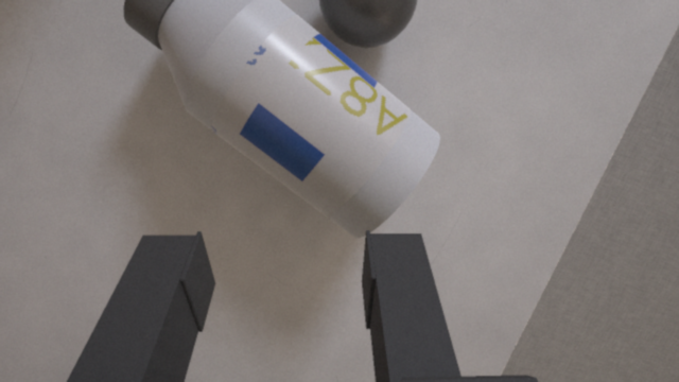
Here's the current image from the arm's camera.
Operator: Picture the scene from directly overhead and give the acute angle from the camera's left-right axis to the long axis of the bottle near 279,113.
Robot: Around 38°.
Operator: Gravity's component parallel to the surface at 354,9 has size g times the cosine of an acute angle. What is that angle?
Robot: Around 54°.
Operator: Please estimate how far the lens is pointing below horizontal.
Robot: Around 79°.
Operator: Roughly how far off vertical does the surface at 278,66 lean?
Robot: Around 74°.
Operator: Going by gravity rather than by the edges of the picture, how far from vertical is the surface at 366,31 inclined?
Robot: Around 35°.
